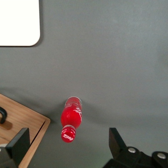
### The gripper tips — how far from the bottle located at (71, 118)? Give it in centimeters. Format: JSON
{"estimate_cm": 15.3}

